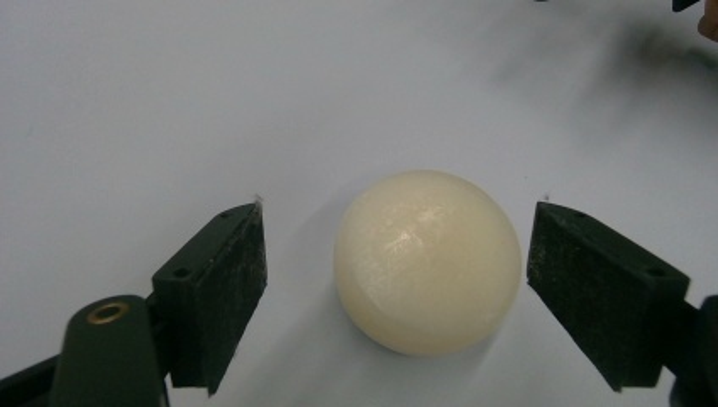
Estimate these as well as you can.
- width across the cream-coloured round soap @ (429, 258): 66 mm
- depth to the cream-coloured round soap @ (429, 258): 122 mm
